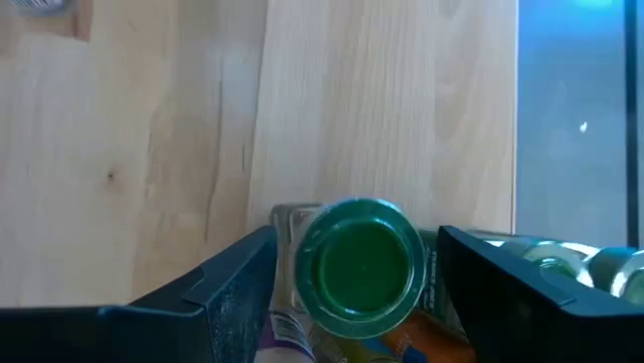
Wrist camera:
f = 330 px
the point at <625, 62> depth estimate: 147.9 centimetres
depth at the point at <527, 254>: 11.9 centimetres
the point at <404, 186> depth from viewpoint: 22.5 centimetres
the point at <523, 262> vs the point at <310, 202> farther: The point at <310, 202>
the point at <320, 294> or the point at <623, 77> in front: The point at <320, 294>
